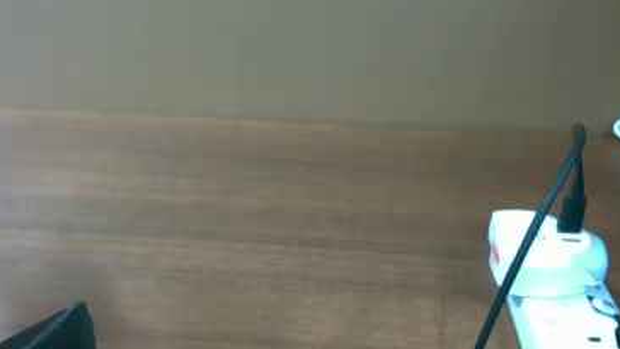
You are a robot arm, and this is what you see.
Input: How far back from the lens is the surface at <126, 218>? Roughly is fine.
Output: About 47 cm from the camera.
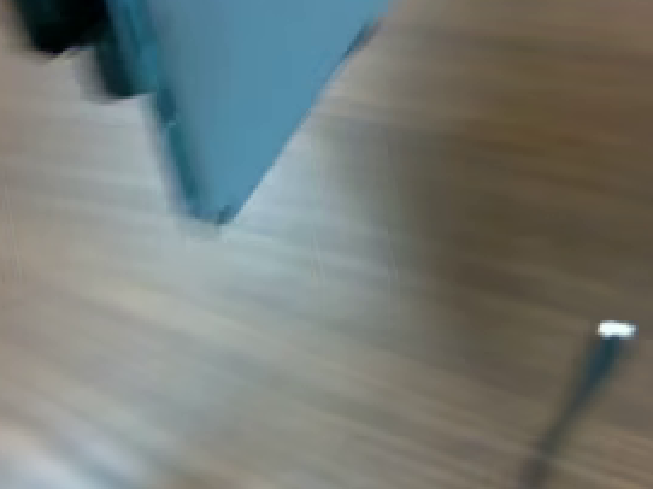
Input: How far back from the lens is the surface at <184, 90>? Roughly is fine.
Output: About 14 cm from the camera.
